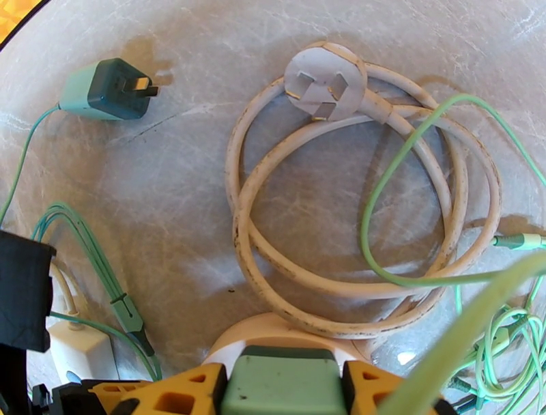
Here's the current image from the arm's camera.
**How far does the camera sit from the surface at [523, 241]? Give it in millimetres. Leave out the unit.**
112

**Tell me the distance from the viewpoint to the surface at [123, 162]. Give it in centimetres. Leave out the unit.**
14.8

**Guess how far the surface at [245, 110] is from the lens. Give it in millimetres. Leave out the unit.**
135

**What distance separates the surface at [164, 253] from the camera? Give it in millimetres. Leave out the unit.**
149

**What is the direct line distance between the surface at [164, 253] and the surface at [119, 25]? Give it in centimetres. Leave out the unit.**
17.1

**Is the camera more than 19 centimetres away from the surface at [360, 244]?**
No

